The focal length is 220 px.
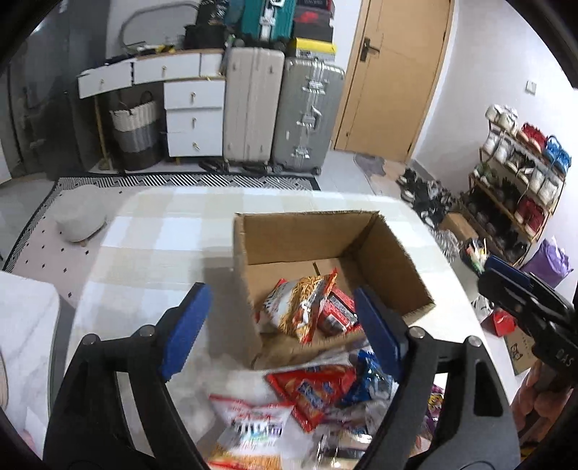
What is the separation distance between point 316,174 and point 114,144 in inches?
56.57

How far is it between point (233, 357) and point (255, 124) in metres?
1.202

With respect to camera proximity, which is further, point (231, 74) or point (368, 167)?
point (368, 167)

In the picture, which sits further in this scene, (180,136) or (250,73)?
(180,136)

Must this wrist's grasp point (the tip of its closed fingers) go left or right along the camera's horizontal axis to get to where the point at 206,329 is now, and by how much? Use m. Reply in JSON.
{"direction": "left", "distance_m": 0.095}

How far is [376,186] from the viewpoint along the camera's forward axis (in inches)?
59.53

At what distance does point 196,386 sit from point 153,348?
195 millimetres

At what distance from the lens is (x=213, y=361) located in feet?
0.724

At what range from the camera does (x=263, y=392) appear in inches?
8.01

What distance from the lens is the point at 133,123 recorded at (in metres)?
1.004

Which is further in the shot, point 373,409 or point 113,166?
point 113,166

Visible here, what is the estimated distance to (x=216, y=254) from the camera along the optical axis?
0.337 meters

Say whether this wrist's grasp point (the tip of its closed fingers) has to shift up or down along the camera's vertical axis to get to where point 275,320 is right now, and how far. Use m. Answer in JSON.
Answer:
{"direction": "down", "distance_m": 0.061}

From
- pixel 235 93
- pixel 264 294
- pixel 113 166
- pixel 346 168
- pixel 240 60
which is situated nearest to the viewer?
pixel 264 294

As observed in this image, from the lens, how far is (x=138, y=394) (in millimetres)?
41

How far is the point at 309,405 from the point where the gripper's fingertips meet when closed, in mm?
157

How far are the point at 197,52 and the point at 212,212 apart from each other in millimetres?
1026

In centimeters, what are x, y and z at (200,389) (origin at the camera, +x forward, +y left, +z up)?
(19.2, 9.2, -18.1)

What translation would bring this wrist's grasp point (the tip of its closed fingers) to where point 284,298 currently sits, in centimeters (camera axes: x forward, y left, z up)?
(10.2, -0.2, -4.1)

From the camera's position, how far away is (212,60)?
2.985 feet

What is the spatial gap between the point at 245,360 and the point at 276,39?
133.8cm

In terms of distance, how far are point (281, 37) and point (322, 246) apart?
1.191 metres

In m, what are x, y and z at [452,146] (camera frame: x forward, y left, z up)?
(1.495, -1.523, 0.727)

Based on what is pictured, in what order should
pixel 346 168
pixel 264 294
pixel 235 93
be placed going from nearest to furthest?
1. pixel 264 294
2. pixel 235 93
3. pixel 346 168

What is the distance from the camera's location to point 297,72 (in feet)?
3.205

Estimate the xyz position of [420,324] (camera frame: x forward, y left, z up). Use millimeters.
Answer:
(288, -222, -156)

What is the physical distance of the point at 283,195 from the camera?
1.592 feet
